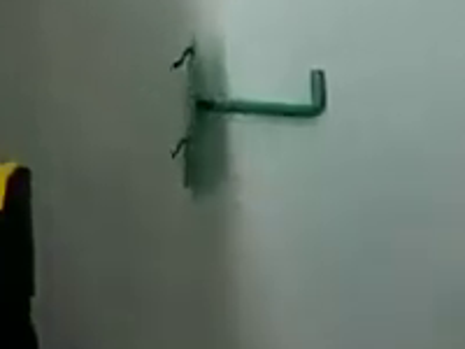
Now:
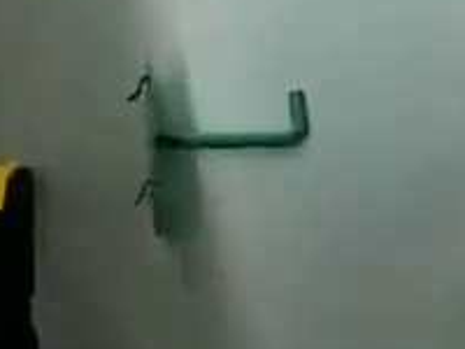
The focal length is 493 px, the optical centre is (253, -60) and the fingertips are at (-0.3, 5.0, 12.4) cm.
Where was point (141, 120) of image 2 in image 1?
[182, 85]
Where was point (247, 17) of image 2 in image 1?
[279, 6]
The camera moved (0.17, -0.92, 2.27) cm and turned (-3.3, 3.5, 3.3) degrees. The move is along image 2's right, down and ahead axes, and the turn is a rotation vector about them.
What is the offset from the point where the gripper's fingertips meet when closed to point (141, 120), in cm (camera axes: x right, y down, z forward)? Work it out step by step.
Same point in image 1: (182, 85)
Lens distortion: significant, but it mostly cancels in the depth
Corrected for the turn = (182, 85) rotated by (3.3, -3.5, -3.3) degrees = (160, 61)
Parallax in y = 61 - 120 = -59 px
Pixels from centre = 61 - (-60) = 121 px
Depth = (focal length * move down - pixels from centre * move ahead) / parallax = (493 * (-0.92) - 121 * 2.27) / (-59) = (-453.56 - 274.67) / (-59) = -728.23 / (-59) = 12.3 cm
Right of the camera: about -3.0 cm
Down from the camera: about 4.8 cm
Offset = (right, down, depth) - fingertips = (-3.0, 4.8, 12.3) - (-0.3, 5.0, 12.4) = (-2.7, -0.2, -0.1) cm
Is that point where the fingertips would close? maybe
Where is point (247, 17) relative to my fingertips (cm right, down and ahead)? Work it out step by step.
Same point in image 1: (279, 6)
Lens distortion: small
Corrected for the turn = (279, 6) rotated by (3.3, -3.5, -3.3) degrees = (252, -24)
Parallax in y = -24 - 17 = -41 px
Pixels from centre = -24 - (-60) = 36 px
Depth = (focal length * move down - pixels from centre * move ahead) / parallax = (493 * (-0.92) - 36 * 2.27) / (-41) = (-453.56 - 81.72) / (-41) = -535.28 / (-41) = 13.1 cm
Right of the camera = (x - centre x) * depth / focal length = (247 - 253) * 13.1 / 493 = -0.2 cm
Down from the camera = (y - centre y) * depth / focal length = (17 - (-60)) * 13.1 / 493 = 2.0 cm
Offset = (right, down, depth) - fingertips = (-0.2, 2.0, 13.1) - (-0.3, 5.0, 12.4) = (0.1, -3.0, 0.7) cm
Is that point where the fingertips would close? no
